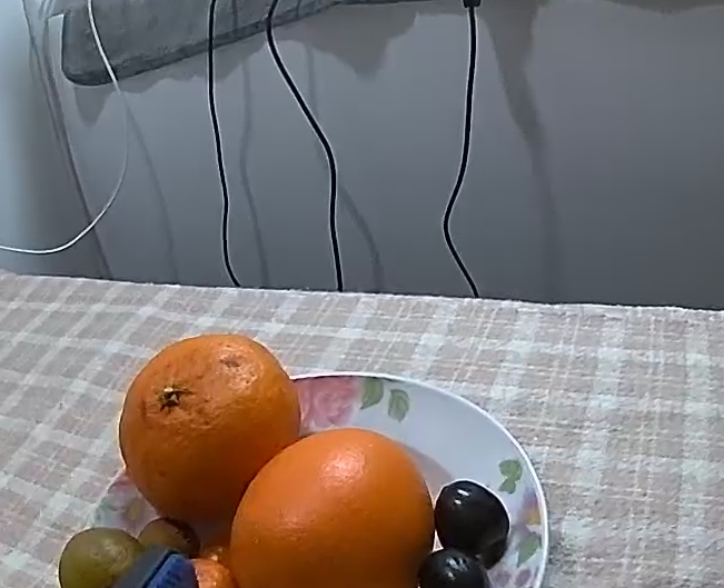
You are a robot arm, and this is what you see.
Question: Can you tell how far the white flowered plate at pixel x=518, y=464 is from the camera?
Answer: 9.6 inches

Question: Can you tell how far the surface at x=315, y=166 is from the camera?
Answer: 24.0 inches

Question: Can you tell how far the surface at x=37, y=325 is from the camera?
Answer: 18.5 inches

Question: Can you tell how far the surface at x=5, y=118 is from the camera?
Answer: 24.3 inches

